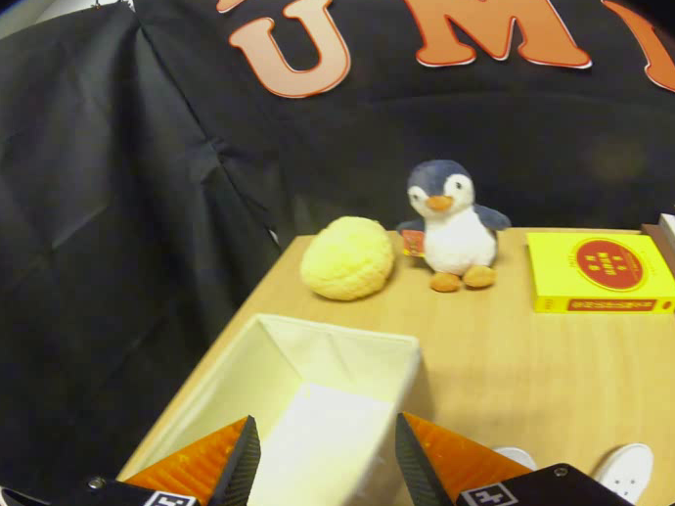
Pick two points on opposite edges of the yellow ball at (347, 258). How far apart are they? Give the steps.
Actual span ~ 15.0 cm
Edges: (308, 245), (392, 273)
Apparent span = sqrt((392 - 308)**2 + (273 - 245)**2) = 89 px
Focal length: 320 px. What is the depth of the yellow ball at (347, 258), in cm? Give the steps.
Depth = focal length * actual span / apparent span = 320 * 15.0 / 89 = 53.9 cm
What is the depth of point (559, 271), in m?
0.38
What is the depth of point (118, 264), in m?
0.72
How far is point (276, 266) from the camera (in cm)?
72.7
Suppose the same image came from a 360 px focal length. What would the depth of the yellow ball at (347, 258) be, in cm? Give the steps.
Depth = focal length * actual span / apparent span = 360 * 15.0 / 89 = 60.7 cm
